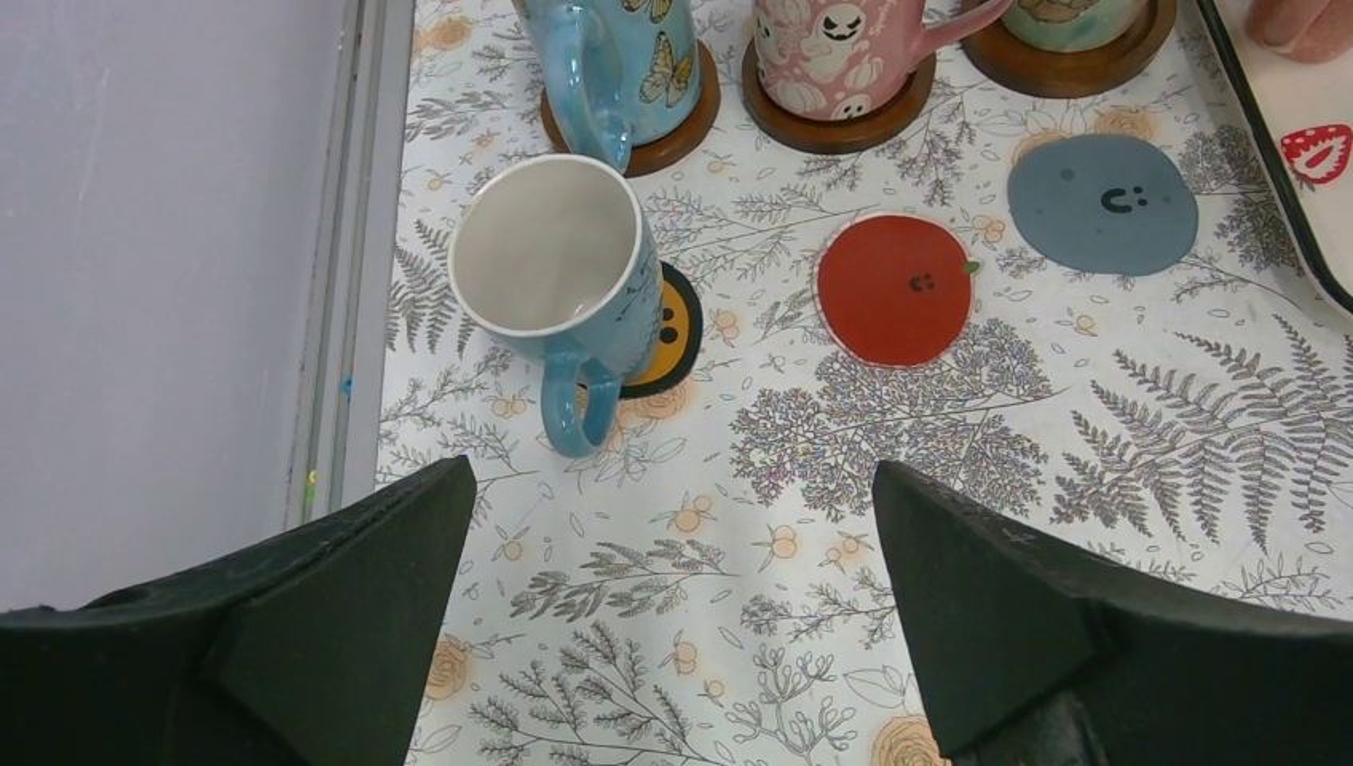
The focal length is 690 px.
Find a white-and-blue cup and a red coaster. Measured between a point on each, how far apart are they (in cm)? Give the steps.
White-and-blue cup: at (551, 264), depth: about 32.8 cm
Red coaster: at (894, 267), depth: about 35.6 cm
Offset across the image: about 17.3 cm
Depth offset = 35.6 - 32.8 = 2.8 cm
Straight-line distance = sqrt(offset across the image^2 + depth offset^2) = sqrt(17.3^2 + 2.8^2) = 17.5 cm
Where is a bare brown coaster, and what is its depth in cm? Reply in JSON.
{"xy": [1041, 72], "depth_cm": 36.8}
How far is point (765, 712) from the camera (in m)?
0.30
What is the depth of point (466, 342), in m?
0.39
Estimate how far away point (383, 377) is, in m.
0.39
